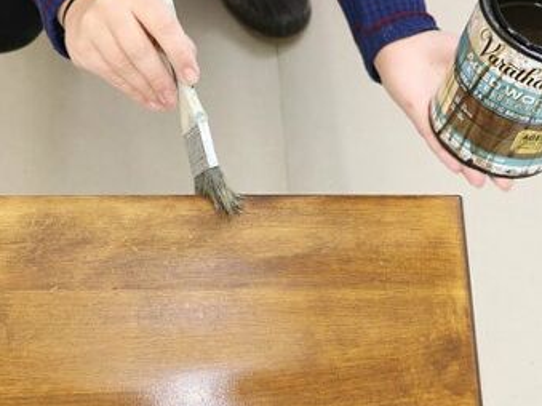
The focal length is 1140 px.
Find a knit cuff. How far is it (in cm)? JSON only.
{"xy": [390, 35], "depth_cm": 107.2}
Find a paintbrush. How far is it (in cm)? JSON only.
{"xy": [194, 122], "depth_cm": 94.0}
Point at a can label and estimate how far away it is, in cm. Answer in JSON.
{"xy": [506, 104], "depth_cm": 78.8}
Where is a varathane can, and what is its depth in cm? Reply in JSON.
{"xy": [525, 67], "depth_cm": 75.0}
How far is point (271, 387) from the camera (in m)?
0.919
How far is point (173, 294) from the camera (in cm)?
93.7
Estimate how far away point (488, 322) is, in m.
1.414
